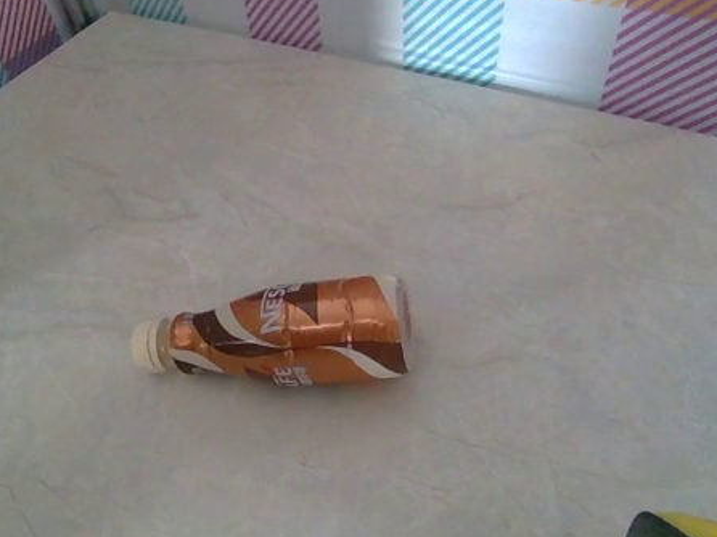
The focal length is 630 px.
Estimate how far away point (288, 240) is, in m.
0.457
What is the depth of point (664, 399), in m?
0.341
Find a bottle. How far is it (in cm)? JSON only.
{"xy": [322, 333], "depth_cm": 33.3}
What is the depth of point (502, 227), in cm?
43.6
